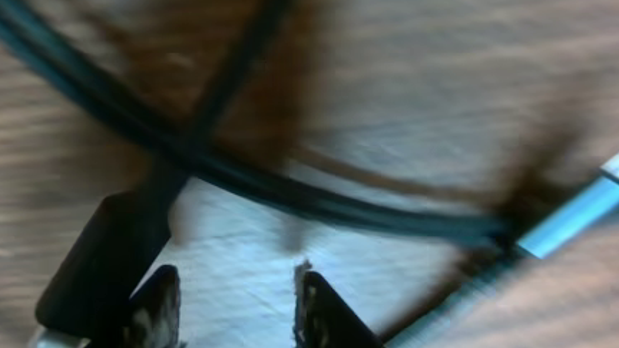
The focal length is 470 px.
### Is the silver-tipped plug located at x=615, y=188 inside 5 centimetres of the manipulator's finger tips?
no

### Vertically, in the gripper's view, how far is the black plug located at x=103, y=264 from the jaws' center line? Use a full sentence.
The vertical component of the black plug located at x=103, y=264's offset from the gripper axis, in the wrist image, is 1.0 centimetres up.

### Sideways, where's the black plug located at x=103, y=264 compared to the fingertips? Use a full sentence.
The left/right gap between the gripper fingers and the black plug located at x=103, y=264 measures 2.6 centimetres to the left.

